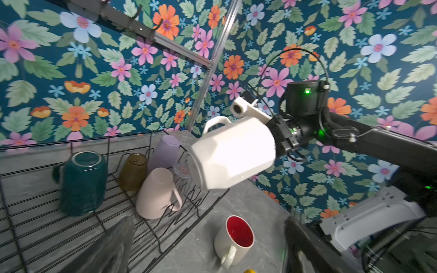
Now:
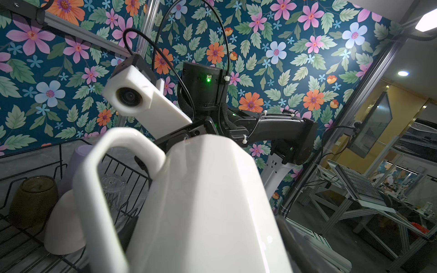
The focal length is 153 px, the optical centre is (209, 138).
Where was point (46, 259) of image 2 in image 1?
[137, 217]
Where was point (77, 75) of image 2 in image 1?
[167, 80]
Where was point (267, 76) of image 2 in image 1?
[359, 78]
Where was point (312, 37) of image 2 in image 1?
out of view
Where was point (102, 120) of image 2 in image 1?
[177, 118]
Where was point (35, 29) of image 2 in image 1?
[147, 45]
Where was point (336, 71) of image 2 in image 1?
out of view
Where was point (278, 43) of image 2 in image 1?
[382, 36]
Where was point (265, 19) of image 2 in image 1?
[364, 9]
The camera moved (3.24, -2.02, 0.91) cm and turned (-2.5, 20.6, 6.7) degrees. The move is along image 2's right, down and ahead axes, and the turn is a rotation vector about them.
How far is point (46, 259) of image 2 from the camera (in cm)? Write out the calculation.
In image 1: (137, 217)
Lens distortion: small, but non-square pixels can throw off triangulation
Estimated depth ≈ 30.8 cm
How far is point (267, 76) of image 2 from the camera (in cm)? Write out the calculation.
In image 1: (359, 78)
Lens distortion: small
Without the rotation = (359, 78) rotated by (2.5, -20.6, -6.7) degrees = (272, 73)
Parallax in x = 272 - 267 = 5 px, too small to triangulate
Estimated depth ≈ 71.9 cm
